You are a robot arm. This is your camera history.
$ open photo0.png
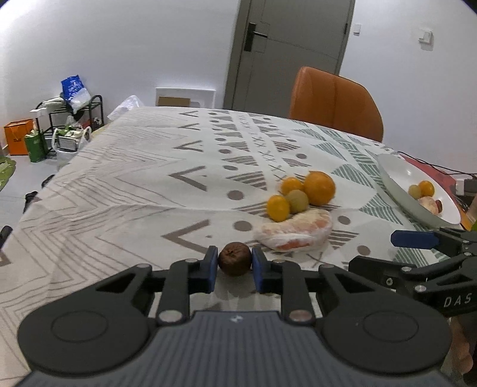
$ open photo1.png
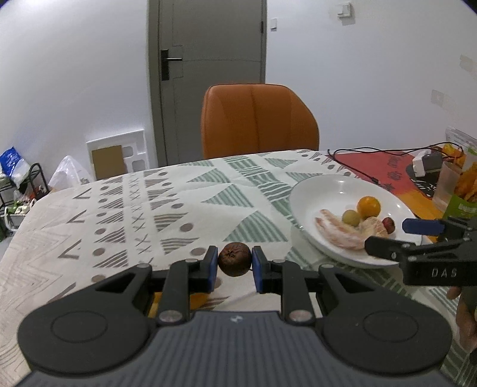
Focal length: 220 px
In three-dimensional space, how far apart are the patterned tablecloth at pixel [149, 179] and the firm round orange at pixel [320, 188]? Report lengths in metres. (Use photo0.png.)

0.194 metres

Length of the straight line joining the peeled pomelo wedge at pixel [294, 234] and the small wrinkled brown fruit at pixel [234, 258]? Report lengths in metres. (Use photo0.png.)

0.078 metres

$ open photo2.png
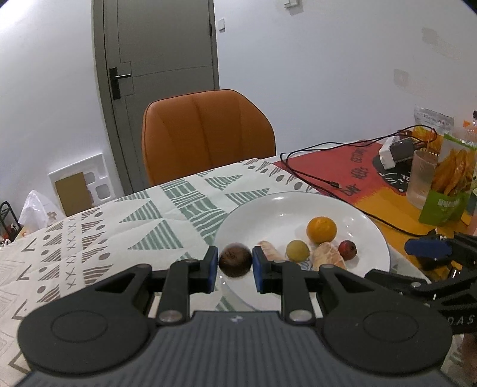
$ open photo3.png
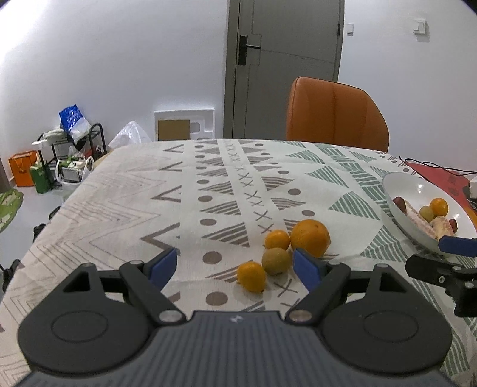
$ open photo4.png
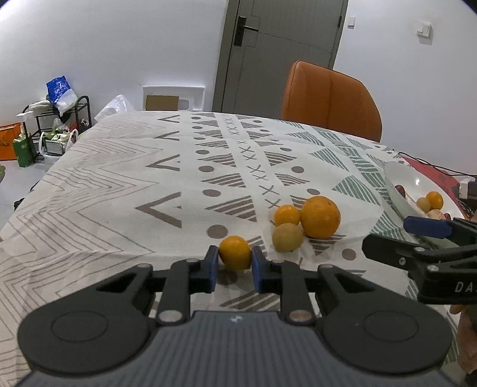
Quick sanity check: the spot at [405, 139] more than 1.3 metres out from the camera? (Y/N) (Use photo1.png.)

N

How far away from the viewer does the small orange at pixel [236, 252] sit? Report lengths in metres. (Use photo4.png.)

0.147 metres

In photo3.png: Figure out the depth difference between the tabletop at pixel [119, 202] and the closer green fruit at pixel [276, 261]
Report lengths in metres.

0.082 metres

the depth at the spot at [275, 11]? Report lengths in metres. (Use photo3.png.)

1.161 metres

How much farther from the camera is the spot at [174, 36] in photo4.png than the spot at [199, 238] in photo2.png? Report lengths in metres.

0.897 metres

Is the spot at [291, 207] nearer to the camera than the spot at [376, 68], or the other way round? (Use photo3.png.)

The spot at [291, 207]

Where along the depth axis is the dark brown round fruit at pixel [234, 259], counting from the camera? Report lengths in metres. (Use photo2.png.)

0.132 metres

